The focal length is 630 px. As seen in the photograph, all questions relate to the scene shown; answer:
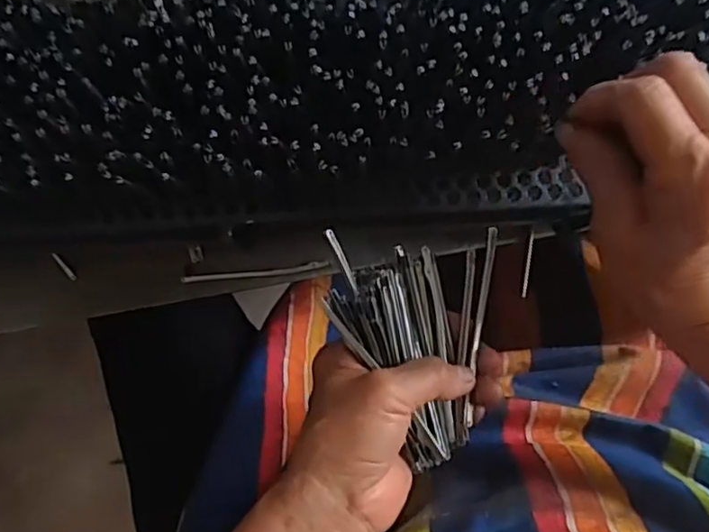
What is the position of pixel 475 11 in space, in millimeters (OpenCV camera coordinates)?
(62, -131, 339)

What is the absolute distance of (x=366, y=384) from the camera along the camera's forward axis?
304 millimetres

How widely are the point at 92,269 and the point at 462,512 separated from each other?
0.984 ft

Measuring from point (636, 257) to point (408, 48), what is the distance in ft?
0.506

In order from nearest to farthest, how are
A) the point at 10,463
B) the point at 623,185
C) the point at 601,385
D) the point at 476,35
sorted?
the point at 623,185, the point at 476,35, the point at 601,385, the point at 10,463

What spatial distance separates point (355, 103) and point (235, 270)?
6.82 inches

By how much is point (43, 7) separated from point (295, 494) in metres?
0.280

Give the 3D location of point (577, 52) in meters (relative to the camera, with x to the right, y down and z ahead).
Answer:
(0.115, -0.109, 0.338)

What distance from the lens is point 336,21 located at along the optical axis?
0.335m

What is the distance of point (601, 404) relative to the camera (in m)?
0.424

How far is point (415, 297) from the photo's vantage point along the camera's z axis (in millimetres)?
334

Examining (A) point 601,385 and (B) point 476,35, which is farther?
(A) point 601,385

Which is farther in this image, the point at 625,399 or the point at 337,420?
the point at 625,399

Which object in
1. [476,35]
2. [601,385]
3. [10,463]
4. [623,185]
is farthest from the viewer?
[10,463]

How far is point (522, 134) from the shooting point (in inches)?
13.30

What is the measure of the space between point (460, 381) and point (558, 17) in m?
0.196

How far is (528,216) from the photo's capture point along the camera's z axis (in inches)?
17.89

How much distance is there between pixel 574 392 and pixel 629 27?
0.225 metres

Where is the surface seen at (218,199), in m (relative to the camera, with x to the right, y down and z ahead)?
(-0.078, -0.037, 0.361)

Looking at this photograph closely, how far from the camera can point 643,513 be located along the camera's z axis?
1.023 feet

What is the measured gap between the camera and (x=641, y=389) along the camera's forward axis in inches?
16.64

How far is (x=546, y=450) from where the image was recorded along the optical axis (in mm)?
374

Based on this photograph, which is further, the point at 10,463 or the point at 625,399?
the point at 10,463
